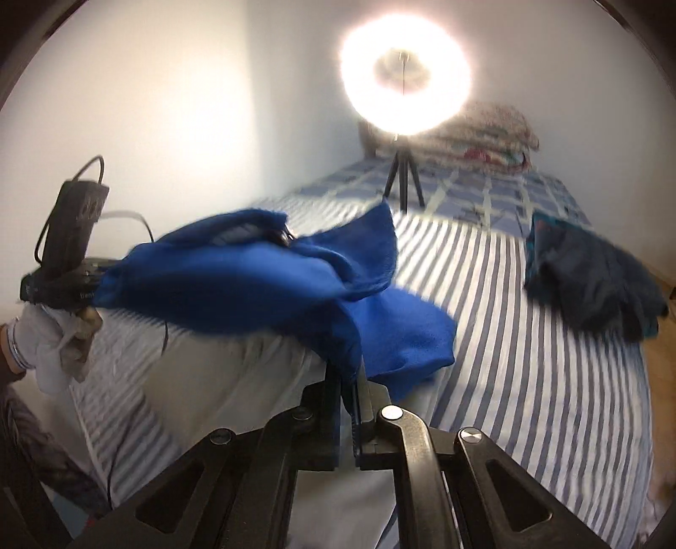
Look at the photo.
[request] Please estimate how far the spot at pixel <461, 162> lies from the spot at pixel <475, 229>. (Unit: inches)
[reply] ~24.4 in
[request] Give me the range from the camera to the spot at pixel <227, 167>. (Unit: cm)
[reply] ~65.6 cm
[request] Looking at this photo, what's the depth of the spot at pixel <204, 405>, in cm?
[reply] ~23.4 cm
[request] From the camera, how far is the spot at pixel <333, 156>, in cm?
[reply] ~106.3 cm
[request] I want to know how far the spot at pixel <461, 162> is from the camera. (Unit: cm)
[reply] ~88.8 cm
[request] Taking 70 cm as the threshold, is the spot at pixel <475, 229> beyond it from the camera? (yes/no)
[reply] no
